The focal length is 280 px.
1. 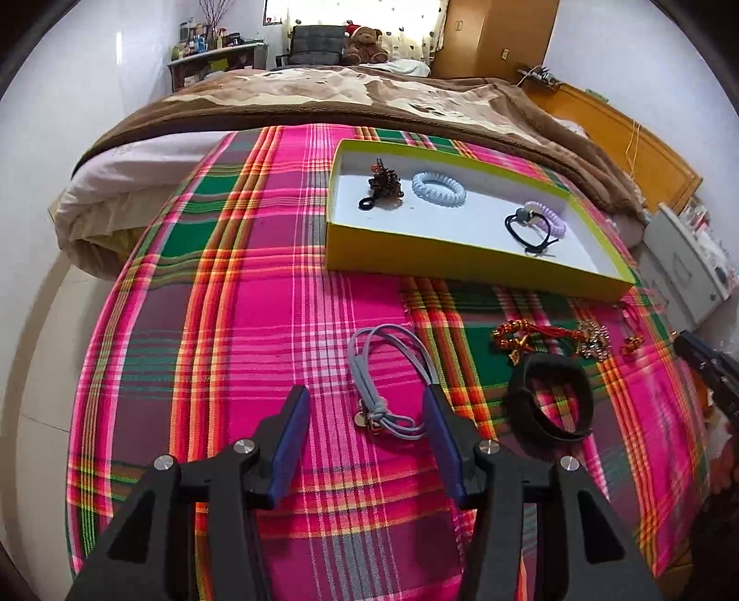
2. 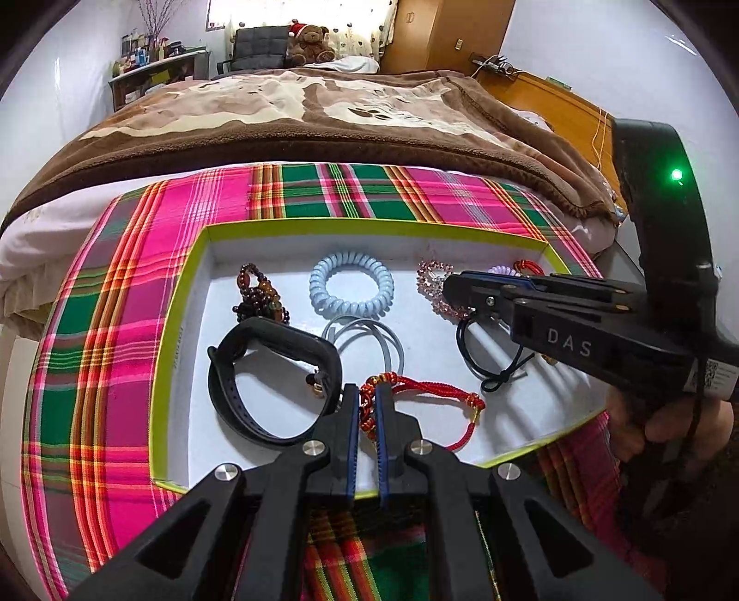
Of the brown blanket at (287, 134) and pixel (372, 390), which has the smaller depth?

pixel (372, 390)

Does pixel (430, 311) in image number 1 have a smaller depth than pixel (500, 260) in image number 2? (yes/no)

yes

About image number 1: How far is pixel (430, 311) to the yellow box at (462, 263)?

3.6 cm

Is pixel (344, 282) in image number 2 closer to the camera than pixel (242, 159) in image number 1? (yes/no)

yes

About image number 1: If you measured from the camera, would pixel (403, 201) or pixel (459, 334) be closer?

pixel (459, 334)

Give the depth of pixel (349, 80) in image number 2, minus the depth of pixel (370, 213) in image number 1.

87.9 cm

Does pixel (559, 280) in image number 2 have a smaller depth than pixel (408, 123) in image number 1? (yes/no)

yes

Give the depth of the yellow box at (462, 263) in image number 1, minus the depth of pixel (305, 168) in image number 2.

-10.3 cm

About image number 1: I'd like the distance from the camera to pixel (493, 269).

16.7 cm

